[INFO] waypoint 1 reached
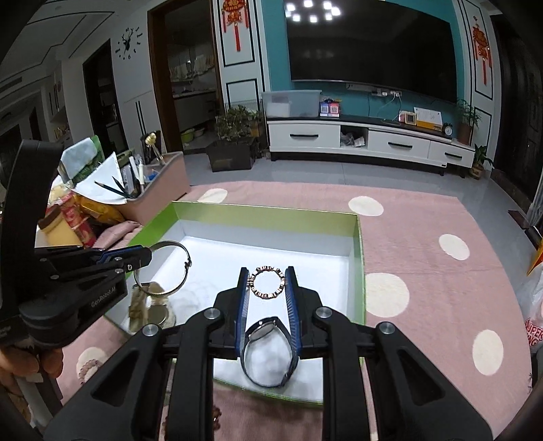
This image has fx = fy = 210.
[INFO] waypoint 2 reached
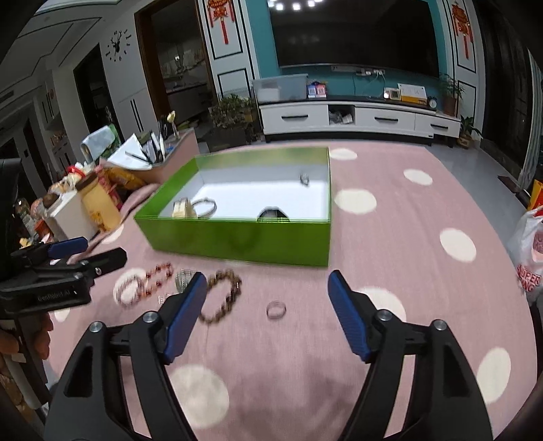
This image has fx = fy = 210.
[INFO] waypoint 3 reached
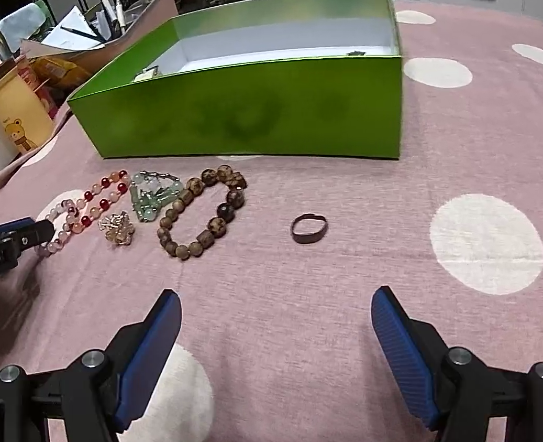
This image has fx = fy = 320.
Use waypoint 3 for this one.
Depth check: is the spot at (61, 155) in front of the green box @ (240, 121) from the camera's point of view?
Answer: nope
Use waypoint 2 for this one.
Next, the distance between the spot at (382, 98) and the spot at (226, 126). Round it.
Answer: 1.6 m
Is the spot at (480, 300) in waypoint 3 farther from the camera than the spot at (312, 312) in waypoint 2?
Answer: nope
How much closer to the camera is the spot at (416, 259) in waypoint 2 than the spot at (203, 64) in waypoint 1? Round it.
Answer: 2.8 m
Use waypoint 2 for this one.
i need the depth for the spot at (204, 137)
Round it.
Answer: 1.7 m
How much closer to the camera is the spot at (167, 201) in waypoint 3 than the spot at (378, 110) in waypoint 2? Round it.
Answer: 1.2 m
